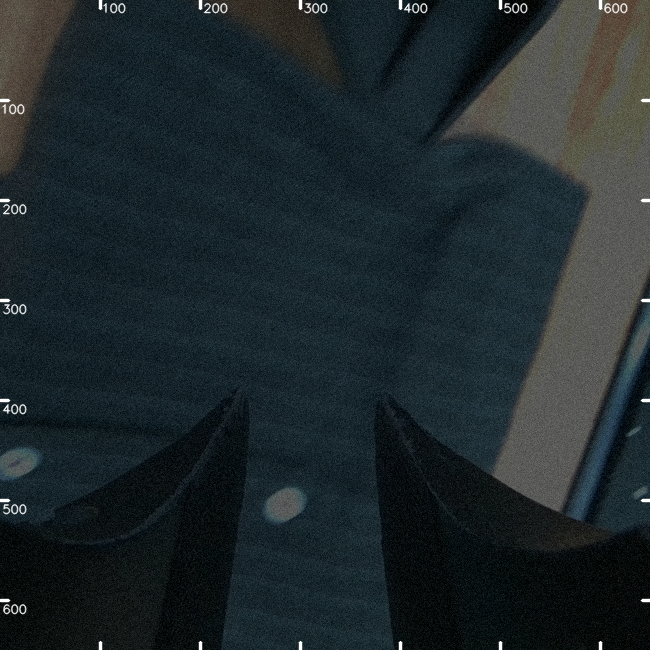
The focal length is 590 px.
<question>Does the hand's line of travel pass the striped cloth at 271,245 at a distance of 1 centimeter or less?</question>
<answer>Nope.</answer>
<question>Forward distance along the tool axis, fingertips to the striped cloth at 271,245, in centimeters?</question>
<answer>7.8 centimeters.</answer>
